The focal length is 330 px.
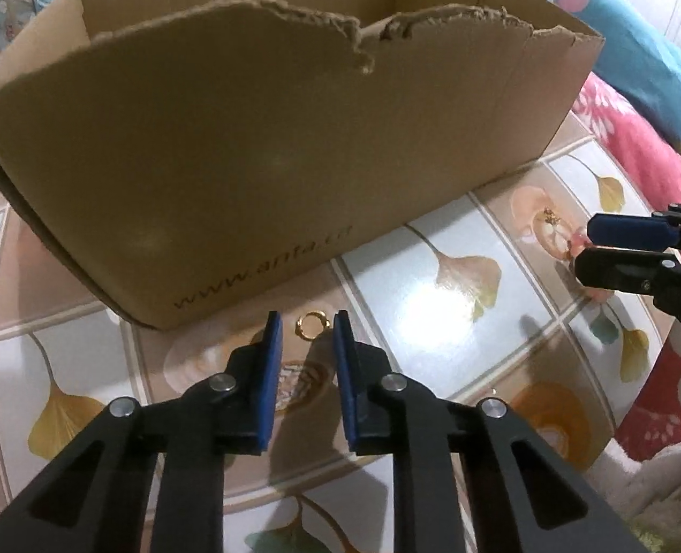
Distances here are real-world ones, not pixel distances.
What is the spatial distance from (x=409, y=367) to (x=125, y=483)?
111 mm

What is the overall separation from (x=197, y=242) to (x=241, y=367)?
3.8 centimetres

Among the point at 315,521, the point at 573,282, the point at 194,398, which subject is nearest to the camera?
the point at 194,398

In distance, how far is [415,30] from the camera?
2.32 inches

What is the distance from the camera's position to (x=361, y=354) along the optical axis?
0.311 feet

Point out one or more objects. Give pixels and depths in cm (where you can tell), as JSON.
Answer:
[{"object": "small gold ring", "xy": [312, 327]}, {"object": "cardboard box", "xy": [253, 158], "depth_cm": 7.1}, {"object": "blue cushion", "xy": [655, 77]}, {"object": "ginkgo-patterned table", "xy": [414, 302], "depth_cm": 14.6}]

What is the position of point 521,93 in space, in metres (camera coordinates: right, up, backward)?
(0.084, 0.078, -0.114)

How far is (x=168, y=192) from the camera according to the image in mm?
65

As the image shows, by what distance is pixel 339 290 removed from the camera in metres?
0.144

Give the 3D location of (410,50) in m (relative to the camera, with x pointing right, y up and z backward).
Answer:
(0.018, 0.053, -0.064)

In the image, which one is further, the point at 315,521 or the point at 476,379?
the point at 476,379

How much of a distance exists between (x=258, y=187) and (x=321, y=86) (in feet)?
0.102

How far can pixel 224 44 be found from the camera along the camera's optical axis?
43 millimetres

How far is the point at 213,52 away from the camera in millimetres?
43

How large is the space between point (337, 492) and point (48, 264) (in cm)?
17.8

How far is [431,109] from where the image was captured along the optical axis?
0.297 feet

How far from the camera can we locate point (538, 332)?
5.72 inches

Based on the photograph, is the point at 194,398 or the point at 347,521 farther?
the point at 347,521
